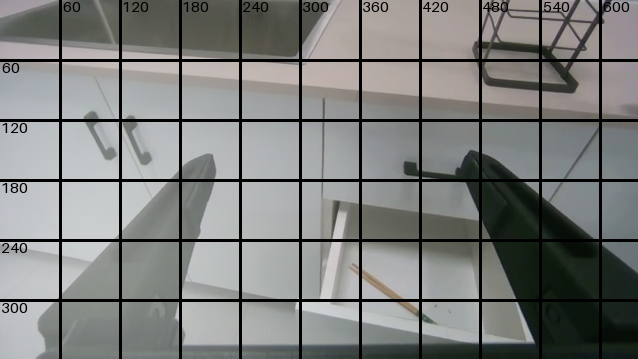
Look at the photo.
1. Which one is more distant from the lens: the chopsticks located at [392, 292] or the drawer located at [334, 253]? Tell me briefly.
The chopsticks is deeper.
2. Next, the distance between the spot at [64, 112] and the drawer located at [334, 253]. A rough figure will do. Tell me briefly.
That's roughly 56 cm.
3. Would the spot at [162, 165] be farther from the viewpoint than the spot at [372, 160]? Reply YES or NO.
YES.
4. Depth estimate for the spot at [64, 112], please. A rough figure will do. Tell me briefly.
Maybe 60 cm.
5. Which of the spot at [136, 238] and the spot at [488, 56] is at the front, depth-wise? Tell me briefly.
Should be the spot at [136, 238].
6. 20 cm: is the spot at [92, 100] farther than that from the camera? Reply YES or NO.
YES.
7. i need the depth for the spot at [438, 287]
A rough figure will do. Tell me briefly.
Roughly 67 cm.
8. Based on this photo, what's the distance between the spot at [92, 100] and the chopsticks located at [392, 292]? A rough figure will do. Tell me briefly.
I get 67 cm.
